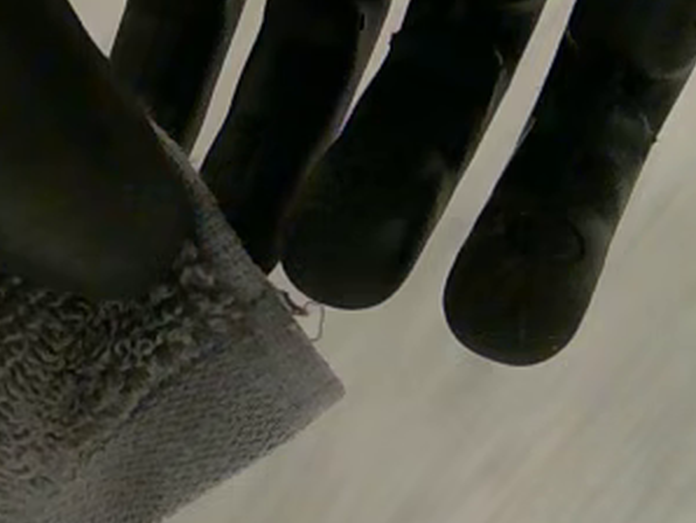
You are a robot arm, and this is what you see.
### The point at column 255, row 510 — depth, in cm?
approx. 57.4 cm

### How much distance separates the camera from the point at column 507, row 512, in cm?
approx. 55.5 cm

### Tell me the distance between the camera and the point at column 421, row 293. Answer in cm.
approx. 59.1 cm

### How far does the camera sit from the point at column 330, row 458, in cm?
approx. 57.5 cm

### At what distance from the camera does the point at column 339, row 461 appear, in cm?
approx. 57.4 cm

